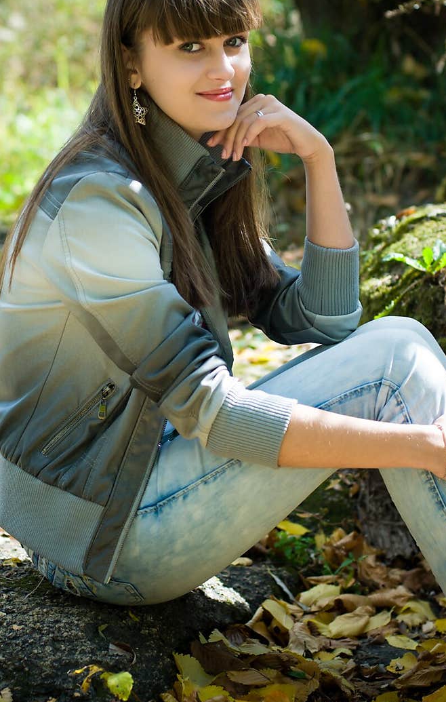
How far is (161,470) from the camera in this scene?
6.80 feet

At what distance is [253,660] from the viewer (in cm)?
233

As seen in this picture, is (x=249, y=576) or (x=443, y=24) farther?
(x=443, y=24)

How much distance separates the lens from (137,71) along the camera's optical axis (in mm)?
2168

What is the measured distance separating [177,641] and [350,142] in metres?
3.91

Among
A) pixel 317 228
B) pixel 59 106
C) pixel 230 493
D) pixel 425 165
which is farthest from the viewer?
pixel 59 106

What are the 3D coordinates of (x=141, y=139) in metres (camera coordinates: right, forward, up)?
(-0.18, 2.15, 0.46)

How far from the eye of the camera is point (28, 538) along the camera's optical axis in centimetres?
214

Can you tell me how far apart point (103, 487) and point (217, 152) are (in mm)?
801

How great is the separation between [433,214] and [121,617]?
5.53ft

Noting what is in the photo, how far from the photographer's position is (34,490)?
6.91 feet

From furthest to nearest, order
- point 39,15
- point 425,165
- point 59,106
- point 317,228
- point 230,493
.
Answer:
point 39,15
point 59,106
point 425,165
point 317,228
point 230,493

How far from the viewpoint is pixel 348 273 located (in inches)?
101

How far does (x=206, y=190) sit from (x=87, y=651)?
1034mm

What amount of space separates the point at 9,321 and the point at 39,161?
15.8ft

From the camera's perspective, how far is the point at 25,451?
6.87 ft

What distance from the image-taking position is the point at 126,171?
6.73 ft

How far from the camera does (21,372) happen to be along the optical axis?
7.05ft

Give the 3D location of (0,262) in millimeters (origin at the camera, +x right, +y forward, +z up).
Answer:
(-507, 2279, 201)

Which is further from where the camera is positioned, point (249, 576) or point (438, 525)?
point (249, 576)

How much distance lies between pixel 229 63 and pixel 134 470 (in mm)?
901

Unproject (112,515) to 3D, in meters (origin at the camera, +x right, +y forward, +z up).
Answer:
(-0.22, 2.02, -0.33)

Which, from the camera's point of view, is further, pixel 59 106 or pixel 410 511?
pixel 59 106
